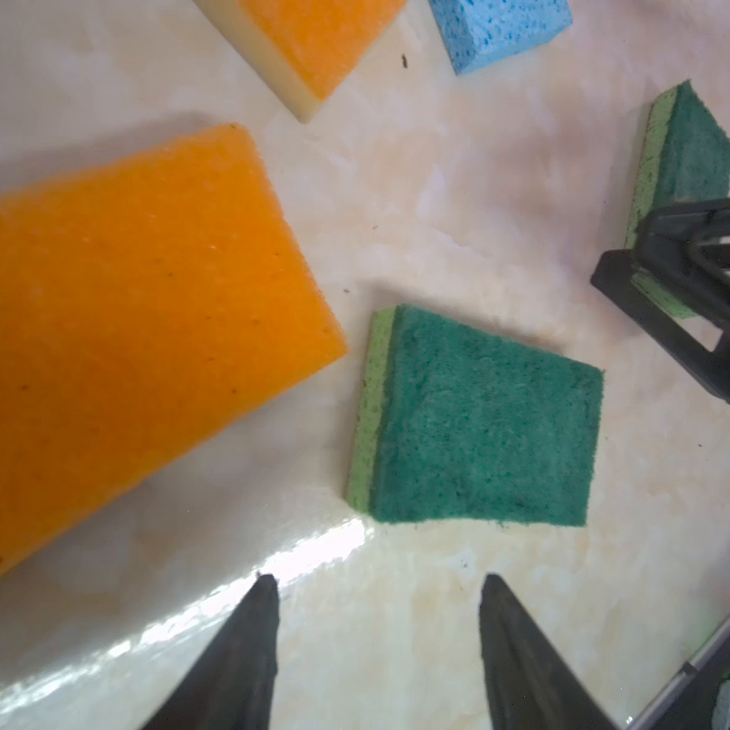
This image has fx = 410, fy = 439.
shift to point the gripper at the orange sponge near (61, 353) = 0.073 m to the left; 0.047 m up
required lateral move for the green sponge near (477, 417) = right
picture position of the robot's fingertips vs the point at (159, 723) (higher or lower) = higher
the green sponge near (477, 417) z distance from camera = 0.160 m
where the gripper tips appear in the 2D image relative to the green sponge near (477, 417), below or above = below
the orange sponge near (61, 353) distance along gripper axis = 0.027 m
